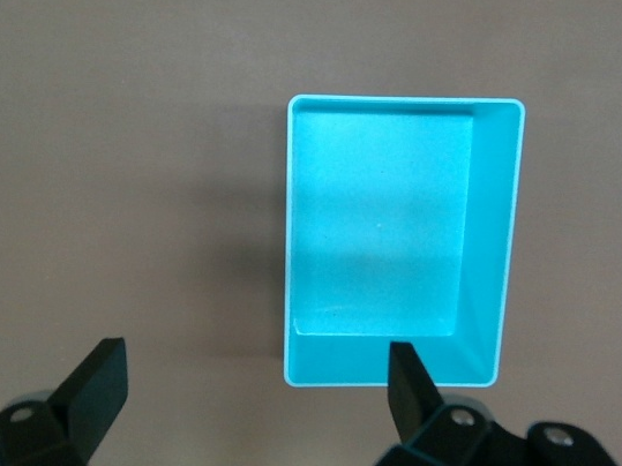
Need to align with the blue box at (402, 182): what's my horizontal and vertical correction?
Right by 15.4 centimetres, up by 2.4 centimetres

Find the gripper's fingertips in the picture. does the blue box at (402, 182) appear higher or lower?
Higher

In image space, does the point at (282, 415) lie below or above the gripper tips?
Below

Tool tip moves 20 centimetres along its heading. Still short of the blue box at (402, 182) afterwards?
Yep

